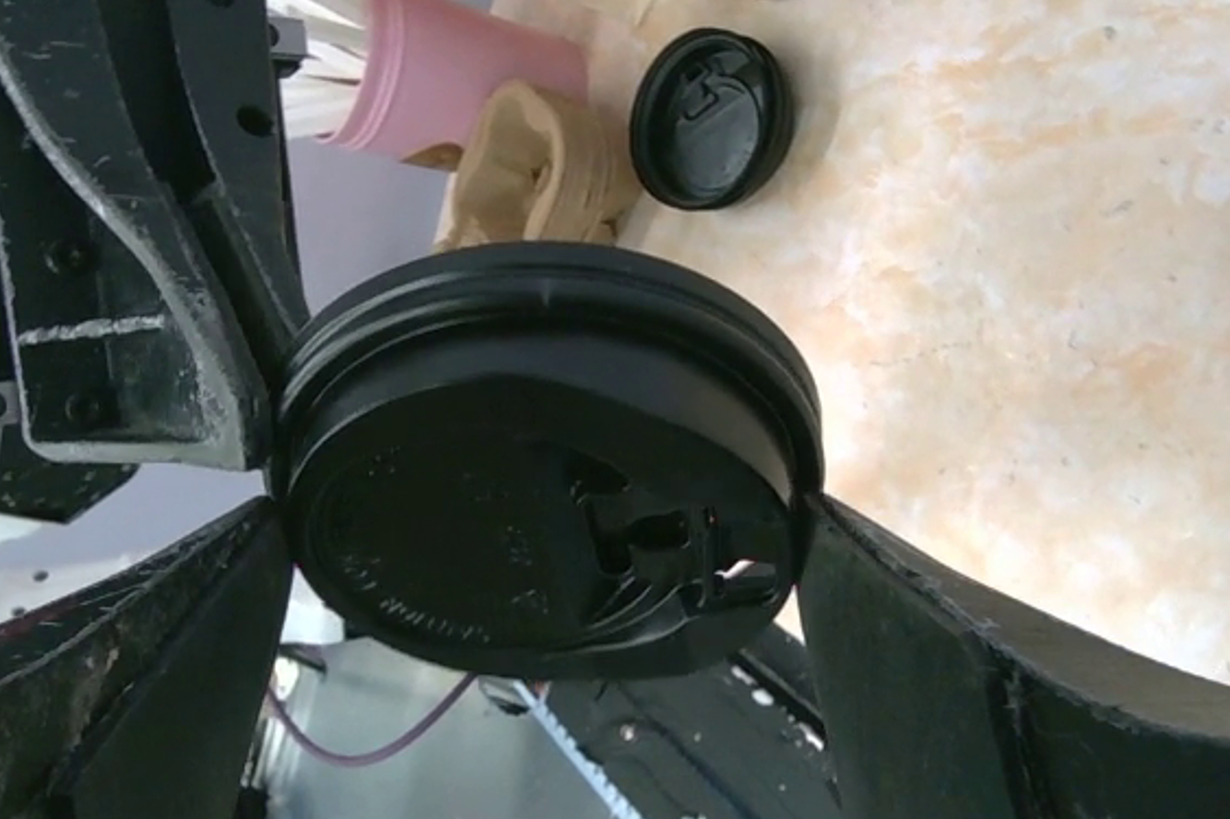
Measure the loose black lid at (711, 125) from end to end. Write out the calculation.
Actual size ~ 9.2 cm
Edges: (711, 29), (711, 208)
Apparent size = 208 - 29 = 179 px
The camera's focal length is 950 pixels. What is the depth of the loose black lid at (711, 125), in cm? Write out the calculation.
Depth = focal length * actual size / apparent size = 950 * 9.2 / 179 = 48.8 cm
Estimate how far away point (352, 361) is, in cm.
13.3
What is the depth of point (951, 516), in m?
0.40
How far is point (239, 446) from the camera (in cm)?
14.2
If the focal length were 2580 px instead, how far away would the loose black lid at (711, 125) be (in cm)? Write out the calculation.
Depth = focal length * actual size / apparent size = 2580 * 9.2 / 179 = 132.6 cm
